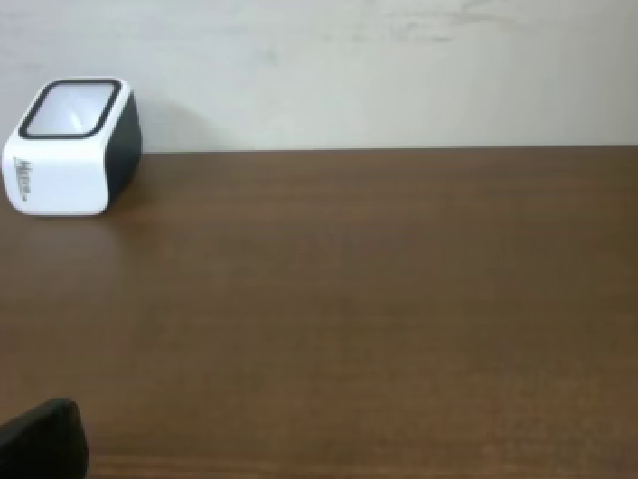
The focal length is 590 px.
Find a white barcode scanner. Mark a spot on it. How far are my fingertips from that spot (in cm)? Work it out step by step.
Where the fingertips would meet: pixel (364, 431), depth ≈ 9.5 cm
White barcode scanner: pixel (71, 154), depth ≈ 48.5 cm
Ahead = object depth - fingertip depth = 48.5 - 9.5 = 39.0 cm
Right of the fingertips ≈ -24.4 cm
Down from the fingertips ≈ -8.6 cm
Straight-line distance = √(ahead² + right² + down²) = √(39.0² + (-24.4)² + (-8.6)²) = 46.8 cm
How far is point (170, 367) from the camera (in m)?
0.35
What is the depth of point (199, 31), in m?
0.57
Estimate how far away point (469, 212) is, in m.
0.51
